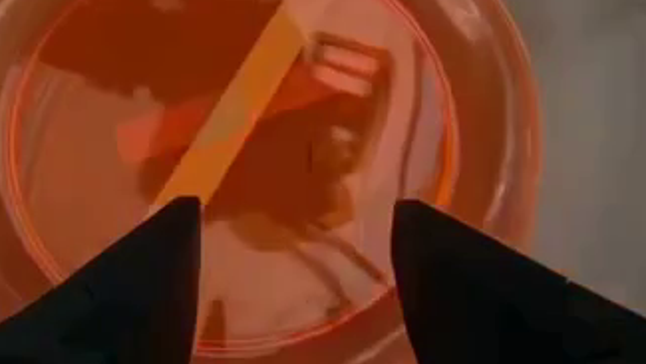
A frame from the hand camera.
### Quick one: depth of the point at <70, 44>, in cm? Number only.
16.2

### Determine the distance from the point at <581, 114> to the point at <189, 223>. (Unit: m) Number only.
0.138

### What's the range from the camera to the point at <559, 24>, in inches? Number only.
7.9

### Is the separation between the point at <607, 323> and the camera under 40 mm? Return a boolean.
False

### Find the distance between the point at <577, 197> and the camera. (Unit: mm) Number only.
183

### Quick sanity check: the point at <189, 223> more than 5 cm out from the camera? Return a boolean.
True

